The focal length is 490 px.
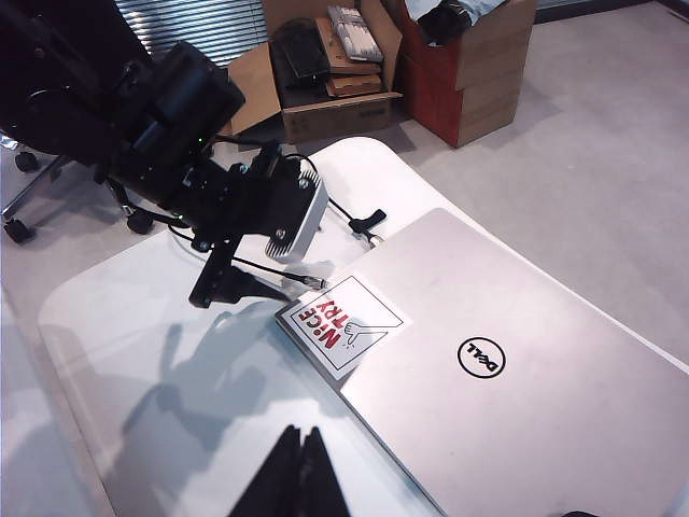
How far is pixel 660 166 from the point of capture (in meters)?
1.65

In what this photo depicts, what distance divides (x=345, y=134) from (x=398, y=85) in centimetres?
29.9

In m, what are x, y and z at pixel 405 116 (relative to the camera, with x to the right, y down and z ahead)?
(0.218, -0.558, 1.952)

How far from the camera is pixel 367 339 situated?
0.45 m

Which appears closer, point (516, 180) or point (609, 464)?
point (609, 464)

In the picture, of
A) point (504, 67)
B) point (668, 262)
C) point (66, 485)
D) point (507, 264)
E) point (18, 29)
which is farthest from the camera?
point (504, 67)

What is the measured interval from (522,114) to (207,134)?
177.4 cm

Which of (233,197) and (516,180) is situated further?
(516,180)

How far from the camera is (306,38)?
6.472 feet

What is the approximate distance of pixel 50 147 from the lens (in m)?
0.33

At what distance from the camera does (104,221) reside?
1.60 metres

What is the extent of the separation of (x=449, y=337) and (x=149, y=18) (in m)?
2.03

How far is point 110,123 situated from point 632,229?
1.50m

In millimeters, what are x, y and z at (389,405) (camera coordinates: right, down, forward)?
(32, 122, 403)

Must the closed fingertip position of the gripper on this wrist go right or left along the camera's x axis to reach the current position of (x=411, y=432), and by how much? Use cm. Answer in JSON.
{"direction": "right", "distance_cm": 5.7}

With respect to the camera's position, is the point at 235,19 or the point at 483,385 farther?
the point at 235,19

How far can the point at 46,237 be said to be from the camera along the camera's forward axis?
156.4 centimetres

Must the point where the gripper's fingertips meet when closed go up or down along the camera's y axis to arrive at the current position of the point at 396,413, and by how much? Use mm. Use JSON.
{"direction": "down", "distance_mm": 90}

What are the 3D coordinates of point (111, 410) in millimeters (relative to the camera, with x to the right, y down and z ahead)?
(-212, 136, 435)

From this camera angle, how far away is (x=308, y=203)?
372 mm

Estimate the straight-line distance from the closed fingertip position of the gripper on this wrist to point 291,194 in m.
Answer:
0.30

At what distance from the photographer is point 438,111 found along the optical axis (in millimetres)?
1772

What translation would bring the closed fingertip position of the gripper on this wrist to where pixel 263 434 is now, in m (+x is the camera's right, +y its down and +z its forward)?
(-0.064, 0.111, 0.315)

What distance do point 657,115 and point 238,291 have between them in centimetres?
196.7

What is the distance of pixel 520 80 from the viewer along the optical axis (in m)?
1.74

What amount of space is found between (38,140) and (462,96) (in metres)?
1.50

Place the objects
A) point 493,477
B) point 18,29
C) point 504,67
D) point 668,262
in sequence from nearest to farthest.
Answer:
1. point 18,29
2. point 493,477
3. point 668,262
4. point 504,67
